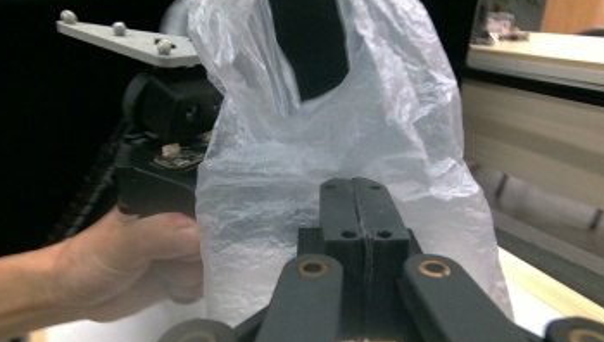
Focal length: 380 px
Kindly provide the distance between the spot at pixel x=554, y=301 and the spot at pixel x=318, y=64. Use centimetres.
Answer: 45.6
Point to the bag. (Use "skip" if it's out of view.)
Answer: x=340, y=125
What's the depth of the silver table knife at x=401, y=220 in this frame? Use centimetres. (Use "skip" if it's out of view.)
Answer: skip
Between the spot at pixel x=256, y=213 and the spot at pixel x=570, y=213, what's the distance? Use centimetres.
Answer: 212.7
